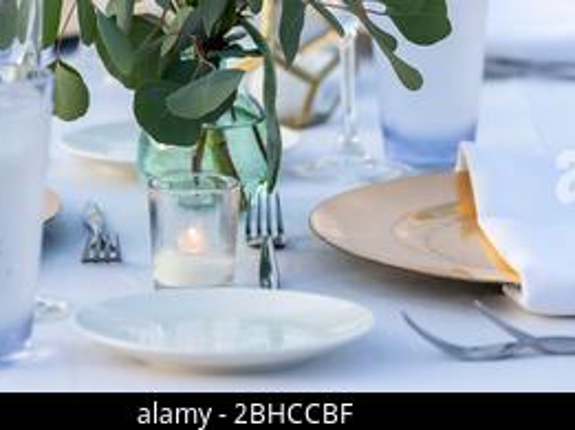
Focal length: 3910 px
The lit candle at pixel (192, 263) width?
1. 0.03 m
2. 0.04 m
2
How far is the clear glass vase at pixel (214, 148) from where the picture was taken?
1. 4.25 m
2. 0.66 m
3. 1.23 m
4. 2.28 m
4
What's your best estimate of how long the white dinner plate at pixel (223, 327) is?
1. 0.07 m
2. 0.16 m
2
how far apart the silverware at pixel (472, 349) and the gold rimmed plate at pixel (415, 228)
1. 0.12 m
2. 0.22 m
2
